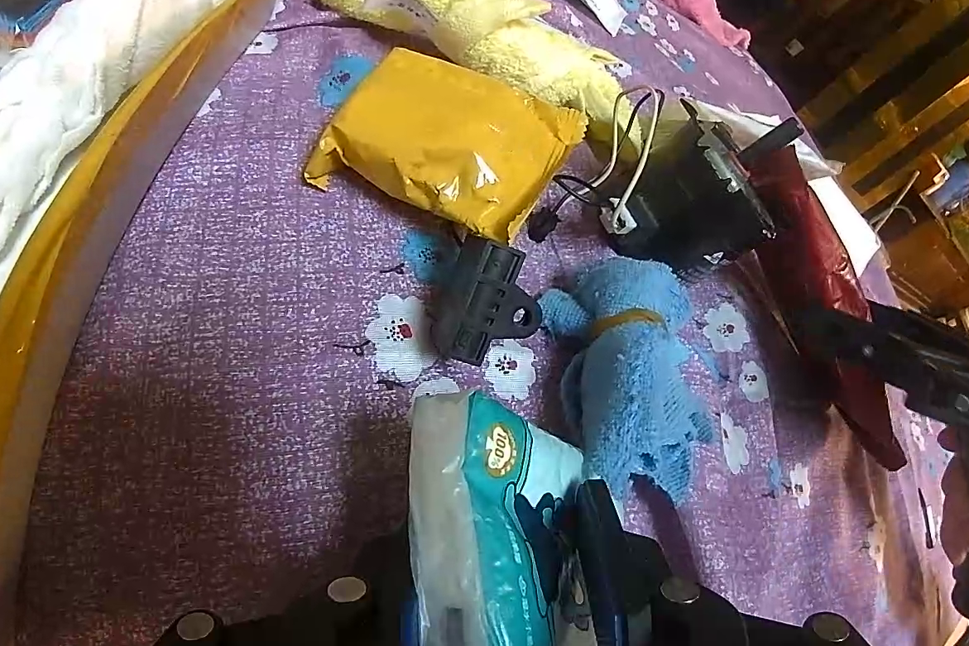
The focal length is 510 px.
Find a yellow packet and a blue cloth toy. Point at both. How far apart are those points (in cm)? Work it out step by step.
Yellow packet: at (443, 139), depth ≈ 13.5 cm
Blue cloth toy: at (634, 372), depth ≈ 13.4 cm
Offset in the image plane ≈ 8.5 cm
Depth offset = 13.5 - 13.4 = 0.1 cm
Distance = sqrt(offset in the image plane^2 + depth offset^2) = sqrt(8.5^2 + 0.1^2) = 8.5 cm
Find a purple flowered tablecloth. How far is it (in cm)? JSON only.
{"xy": [203, 430], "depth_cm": 10.4}
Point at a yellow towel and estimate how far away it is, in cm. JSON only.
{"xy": [459, 25], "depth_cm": 16.6}
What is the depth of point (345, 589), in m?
0.079
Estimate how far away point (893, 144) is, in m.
1.536
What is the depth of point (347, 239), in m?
0.144
